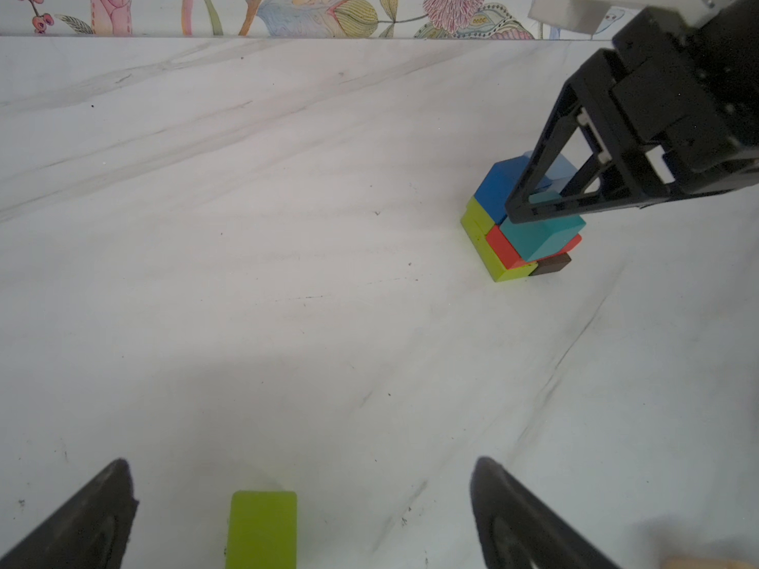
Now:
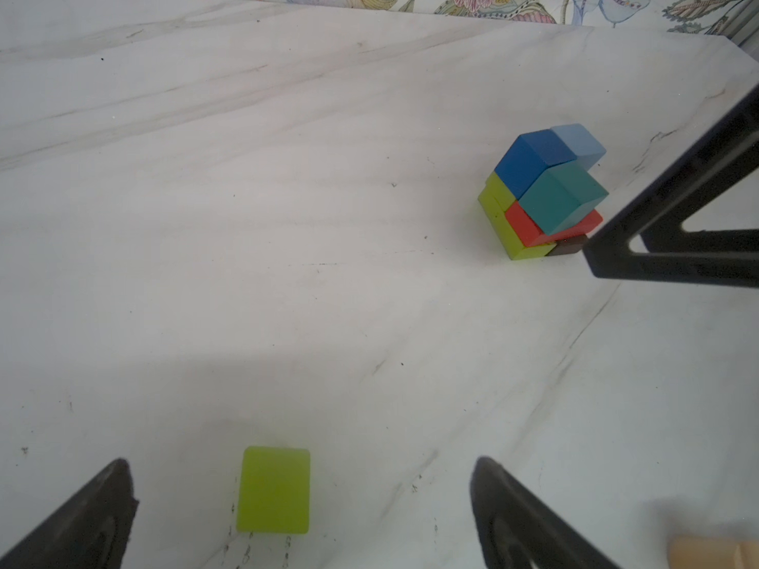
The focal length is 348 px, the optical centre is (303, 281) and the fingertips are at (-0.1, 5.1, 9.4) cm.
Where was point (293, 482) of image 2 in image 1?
[280, 526]
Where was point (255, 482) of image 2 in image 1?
[244, 527]
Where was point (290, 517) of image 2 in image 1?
[278, 562]
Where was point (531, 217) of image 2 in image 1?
[511, 242]
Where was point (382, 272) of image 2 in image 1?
[367, 302]
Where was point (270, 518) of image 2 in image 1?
[259, 564]
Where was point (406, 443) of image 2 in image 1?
[395, 475]
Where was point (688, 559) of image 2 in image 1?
out of view
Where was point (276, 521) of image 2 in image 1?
[264, 566]
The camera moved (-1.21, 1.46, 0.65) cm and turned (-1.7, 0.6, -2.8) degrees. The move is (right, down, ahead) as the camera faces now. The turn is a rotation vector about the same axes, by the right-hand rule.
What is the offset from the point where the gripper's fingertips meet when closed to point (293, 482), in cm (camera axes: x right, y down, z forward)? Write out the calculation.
In image 1: (280, 526)
Lens distortion: small
Corrected for the turn = (280, 526) rotated by (1.7, -0.6, 2.8) degrees = (265, 510)
Shift in x = 265 − 293 = -28 px
Pixels from centre = 265 − 303 = -38 px
Depth = (focal length × move right − pixels from centre × move ahead) / shift = (348 × (-1.21) − (-38) × 0.65) / (-28) = (-421.08 − (-24.7)) / (-28) = -396.38 / (-28) = 14.2 cm
Right of the camera ≈ -0.4 cm
Down from the camera ≈ 7.7 cm
Offset = (right, down, depth) − fingertips = (-0.4, 7.7, 14.2) − (-0.1, 5.1, 9.4) = (-0.3, 2.6, 4.8) cm
Between the fingers? no
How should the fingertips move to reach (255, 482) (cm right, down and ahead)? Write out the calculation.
In image 1: (244, 527)
Lens distortion: small, but non-square pixels can throw off triangulation
Depth ≈ 14.8 cm
Right of the camera ≈ -2.0 cm
Down from the camera ≈ 8.0 cm
Offset = (right, down, depth) − fingertips = (-2.0, 8.0, 14.8) − (-0.1, 5.1, 9.4) = (-1.9, 2.9, 5.4) cm
Between the fingers? no
